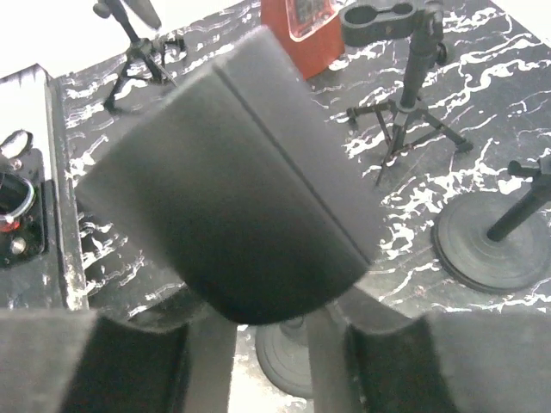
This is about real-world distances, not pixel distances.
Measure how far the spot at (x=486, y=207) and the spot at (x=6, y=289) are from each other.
Around 60.5cm
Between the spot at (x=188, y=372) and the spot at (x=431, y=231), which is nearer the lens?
The spot at (x=188, y=372)
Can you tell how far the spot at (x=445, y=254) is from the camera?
Around 35.4cm
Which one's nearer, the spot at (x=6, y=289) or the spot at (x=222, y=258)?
The spot at (x=222, y=258)
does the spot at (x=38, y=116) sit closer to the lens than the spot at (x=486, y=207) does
Nope
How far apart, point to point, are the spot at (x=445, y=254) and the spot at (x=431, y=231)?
Around 3.4cm
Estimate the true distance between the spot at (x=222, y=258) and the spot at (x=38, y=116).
Around 68.2cm
